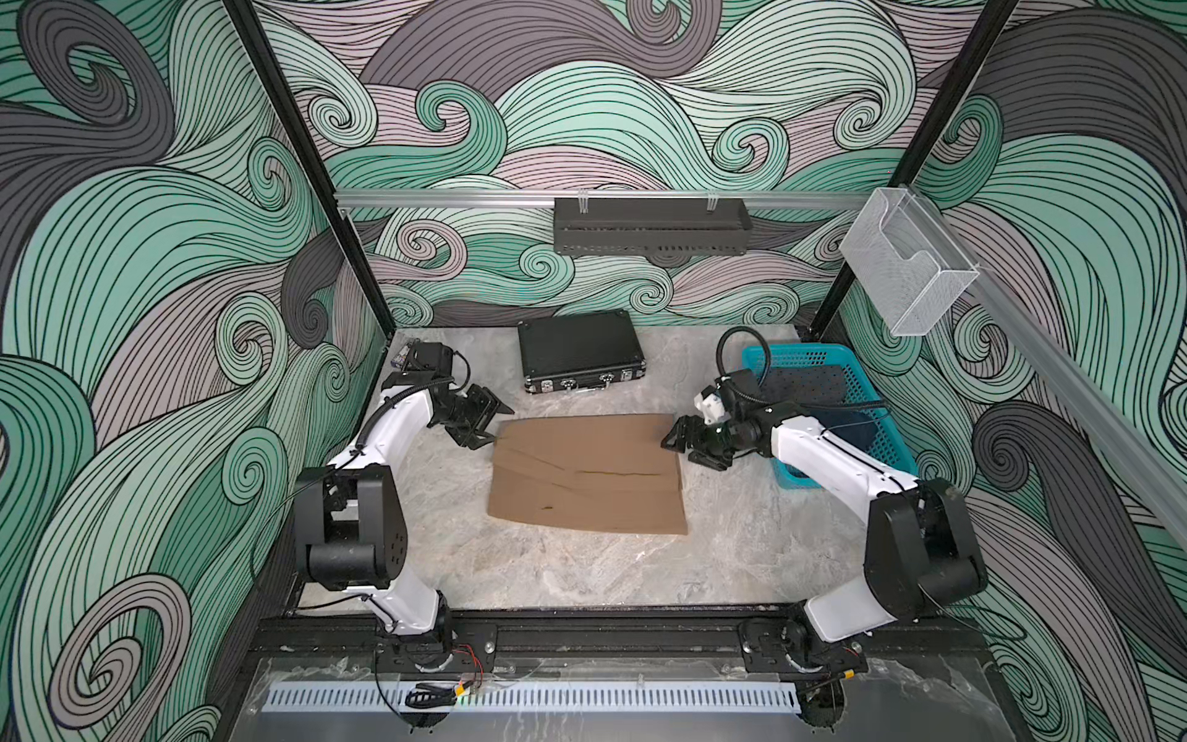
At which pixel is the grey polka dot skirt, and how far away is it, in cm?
(813, 386), 103.0 cm
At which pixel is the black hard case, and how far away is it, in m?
(574, 352), 1.090 m
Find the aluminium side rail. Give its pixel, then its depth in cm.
(1161, 481), 50.9 cm
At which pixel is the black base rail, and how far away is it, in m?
(280, 639), 0.767 m
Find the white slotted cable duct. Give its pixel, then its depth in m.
(276, 698), 0.713 m
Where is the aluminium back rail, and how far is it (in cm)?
(345, 199), 96.7 cm
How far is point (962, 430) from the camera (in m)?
0.811
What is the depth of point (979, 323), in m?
0.777
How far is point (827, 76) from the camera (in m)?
0.815
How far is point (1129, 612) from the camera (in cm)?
56.4
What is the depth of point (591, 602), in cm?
80.4
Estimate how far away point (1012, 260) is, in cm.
71.4
